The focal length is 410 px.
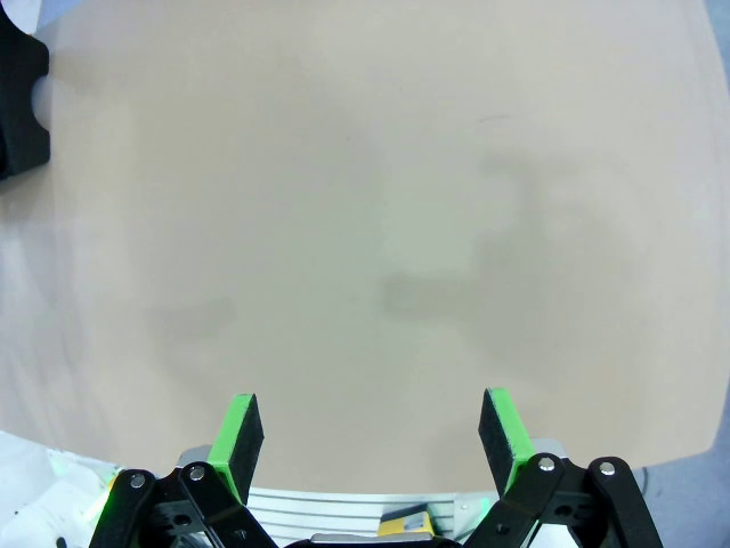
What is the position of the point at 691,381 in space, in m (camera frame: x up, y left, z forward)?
(-0.099, -0.322, 0.310)

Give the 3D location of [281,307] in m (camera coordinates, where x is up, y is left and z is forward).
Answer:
(-0.023, 0.074, 0.359)

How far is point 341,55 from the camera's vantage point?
312mm

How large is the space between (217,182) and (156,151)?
0.256 ft

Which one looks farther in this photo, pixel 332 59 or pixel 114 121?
pixel 114 121

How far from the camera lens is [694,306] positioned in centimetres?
29.9

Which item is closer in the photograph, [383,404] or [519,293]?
[519,293]

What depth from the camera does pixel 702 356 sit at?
0.305m

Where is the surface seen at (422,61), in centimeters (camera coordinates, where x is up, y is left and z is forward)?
(17.9, -4.6, 30.3)

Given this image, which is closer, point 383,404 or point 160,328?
point 383,404

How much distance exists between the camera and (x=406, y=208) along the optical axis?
0.327 m

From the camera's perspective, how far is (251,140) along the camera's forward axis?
1.103 ft

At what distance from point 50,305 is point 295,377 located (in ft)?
1.102

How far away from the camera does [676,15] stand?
0.249 metres

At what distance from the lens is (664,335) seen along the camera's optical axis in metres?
0.309

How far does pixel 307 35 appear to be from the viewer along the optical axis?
0.312m

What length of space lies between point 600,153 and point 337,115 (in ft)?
0.726

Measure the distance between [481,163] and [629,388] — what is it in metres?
0.246

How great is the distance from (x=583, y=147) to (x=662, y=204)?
0.295ft

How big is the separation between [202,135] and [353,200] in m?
0.154

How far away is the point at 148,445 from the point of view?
42.0 cm
